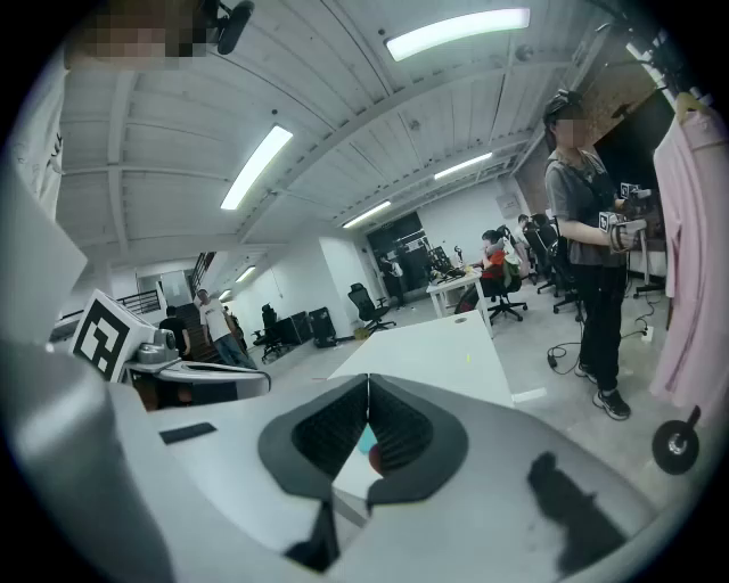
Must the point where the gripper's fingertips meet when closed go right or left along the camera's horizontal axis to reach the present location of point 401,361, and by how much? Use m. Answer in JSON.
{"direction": "right", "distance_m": 0.125}

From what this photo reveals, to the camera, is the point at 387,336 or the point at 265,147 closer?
the point at 387,336

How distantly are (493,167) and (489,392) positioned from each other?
489.0 centimetres

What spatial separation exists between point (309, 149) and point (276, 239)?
2.63 meters

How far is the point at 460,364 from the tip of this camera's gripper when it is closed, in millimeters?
453

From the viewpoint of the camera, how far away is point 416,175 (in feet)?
9.83

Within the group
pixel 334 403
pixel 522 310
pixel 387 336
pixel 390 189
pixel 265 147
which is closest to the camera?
pixel 334 403

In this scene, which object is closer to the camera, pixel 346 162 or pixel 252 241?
pixel 346 162

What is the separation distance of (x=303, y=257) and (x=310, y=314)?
4.469ft

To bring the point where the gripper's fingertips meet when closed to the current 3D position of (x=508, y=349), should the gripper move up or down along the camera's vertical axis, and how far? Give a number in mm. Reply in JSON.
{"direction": "down", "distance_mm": 499}

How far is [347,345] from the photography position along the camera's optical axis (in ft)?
11.30

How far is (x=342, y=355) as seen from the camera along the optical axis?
3.01 metres

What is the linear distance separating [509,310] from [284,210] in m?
3.96

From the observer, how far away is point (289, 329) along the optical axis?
12.424 ft

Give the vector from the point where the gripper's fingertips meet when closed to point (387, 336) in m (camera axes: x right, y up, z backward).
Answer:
(0.109, -0.188, -0.810)

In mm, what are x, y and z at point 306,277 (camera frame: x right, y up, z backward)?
(-1467, 353, -3915)

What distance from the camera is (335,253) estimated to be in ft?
12.81

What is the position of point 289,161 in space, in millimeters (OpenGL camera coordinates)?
(-1067, 1767, -1864)

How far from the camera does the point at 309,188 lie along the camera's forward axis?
2560mm

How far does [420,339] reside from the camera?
0.72 m

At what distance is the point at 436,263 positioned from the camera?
1925 millimetres

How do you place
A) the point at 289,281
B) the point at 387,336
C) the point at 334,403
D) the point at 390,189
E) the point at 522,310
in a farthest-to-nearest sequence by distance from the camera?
the point at 289,281
the point at 390,189
the point at 522,310
the point at 387,336
the point at 334,403

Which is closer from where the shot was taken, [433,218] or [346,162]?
[346,162]

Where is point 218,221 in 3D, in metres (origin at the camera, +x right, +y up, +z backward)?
(-2.596, 1.219, -2.270)

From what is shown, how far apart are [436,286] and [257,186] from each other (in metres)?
2.84

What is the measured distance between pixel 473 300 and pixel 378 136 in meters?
2.54

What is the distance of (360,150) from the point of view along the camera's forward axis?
2082mm
